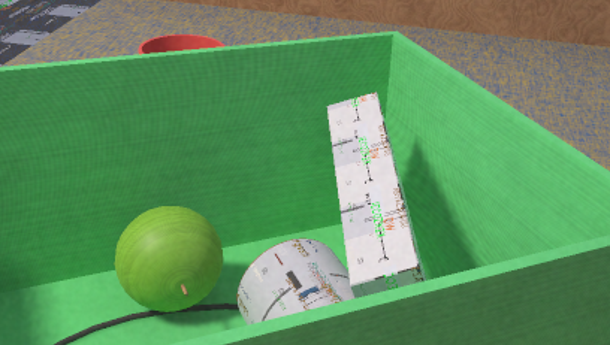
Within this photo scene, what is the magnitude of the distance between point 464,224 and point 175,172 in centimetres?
21.4

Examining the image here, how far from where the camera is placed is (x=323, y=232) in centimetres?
65.7

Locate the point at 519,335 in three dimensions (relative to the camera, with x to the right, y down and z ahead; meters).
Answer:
(0.099, 0.075, 0.354)

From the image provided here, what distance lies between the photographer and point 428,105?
56.8 cm

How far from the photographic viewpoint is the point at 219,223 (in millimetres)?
620

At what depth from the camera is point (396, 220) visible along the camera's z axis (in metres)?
0.435

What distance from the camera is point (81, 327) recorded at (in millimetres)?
544

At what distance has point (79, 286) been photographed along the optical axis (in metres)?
0.585

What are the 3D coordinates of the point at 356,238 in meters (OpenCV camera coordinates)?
(0.029, 0.037, 0.434)

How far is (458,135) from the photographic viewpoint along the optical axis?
0.537 m

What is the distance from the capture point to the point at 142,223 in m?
0.529

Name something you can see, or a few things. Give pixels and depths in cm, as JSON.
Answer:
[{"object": "box", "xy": [371, 199], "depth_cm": 45.7}]
